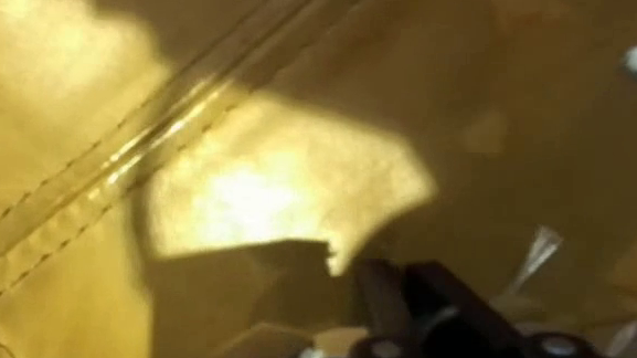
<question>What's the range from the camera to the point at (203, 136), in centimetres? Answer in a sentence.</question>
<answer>The point at (203, 136) has a depth from the camera of 15.9cm.</answer>
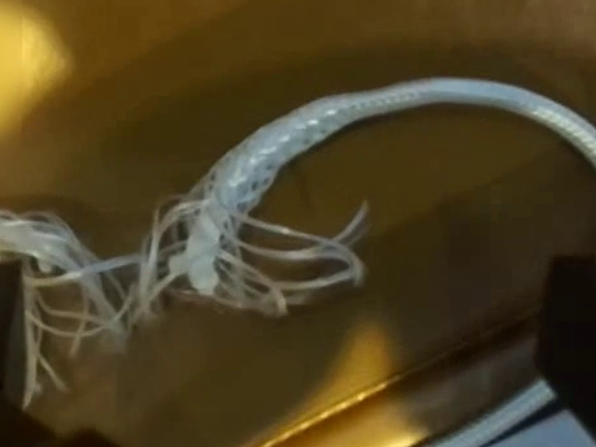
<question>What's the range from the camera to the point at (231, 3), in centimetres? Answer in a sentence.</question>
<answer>The point at (231, 3) has a depth from the camera of 22.6cm.</answer>
